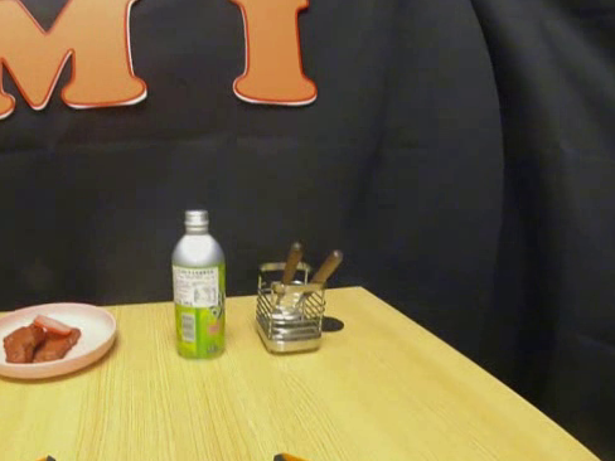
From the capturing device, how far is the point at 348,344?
21.32 inches

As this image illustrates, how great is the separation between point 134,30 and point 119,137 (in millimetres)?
246

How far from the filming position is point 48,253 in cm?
66.7

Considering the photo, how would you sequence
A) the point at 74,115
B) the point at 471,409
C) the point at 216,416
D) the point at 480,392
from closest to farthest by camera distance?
the point at 216,416, the point at 471,409, the point at 480,392, the point at 74,115

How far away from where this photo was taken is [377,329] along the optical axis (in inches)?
23.44

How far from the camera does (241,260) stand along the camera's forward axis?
0.781 metres

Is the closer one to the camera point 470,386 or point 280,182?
point 470,386

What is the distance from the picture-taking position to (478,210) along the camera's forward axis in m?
0.766

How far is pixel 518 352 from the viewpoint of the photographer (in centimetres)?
74.8

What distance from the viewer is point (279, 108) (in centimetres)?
74.8

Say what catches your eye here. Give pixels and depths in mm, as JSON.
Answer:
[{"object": "bench", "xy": [156, 420], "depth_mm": 337}]

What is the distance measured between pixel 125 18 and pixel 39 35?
16.6cm

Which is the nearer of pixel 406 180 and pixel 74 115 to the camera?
pixel 74 115

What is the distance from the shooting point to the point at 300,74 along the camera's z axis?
74.7cm

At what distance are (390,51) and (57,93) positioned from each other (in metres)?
0.658

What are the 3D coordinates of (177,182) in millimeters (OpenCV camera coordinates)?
(-229, -105, 719)

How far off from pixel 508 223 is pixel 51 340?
0.807m

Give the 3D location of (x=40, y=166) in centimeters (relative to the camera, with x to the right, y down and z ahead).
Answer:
(-47.0, -15.4, 63.7)
